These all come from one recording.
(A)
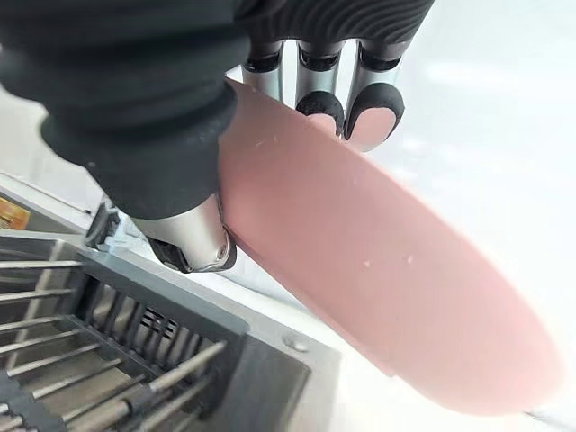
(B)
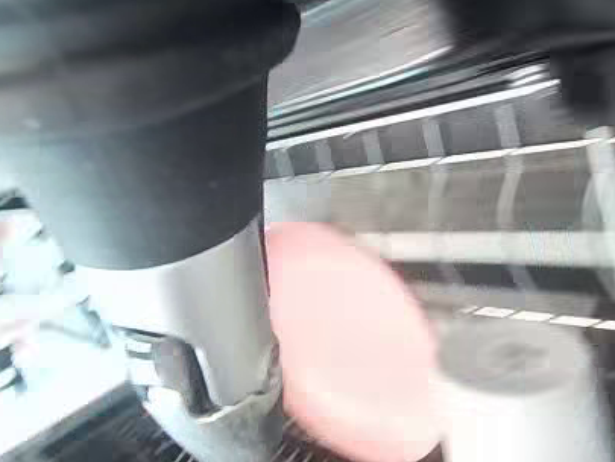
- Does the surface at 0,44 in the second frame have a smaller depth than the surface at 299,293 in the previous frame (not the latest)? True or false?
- true
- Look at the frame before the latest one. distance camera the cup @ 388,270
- 0.069 metres
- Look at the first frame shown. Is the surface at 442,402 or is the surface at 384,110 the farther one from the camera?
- the surface at 384,110
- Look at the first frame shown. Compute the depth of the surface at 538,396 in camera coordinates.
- 0.067 metres
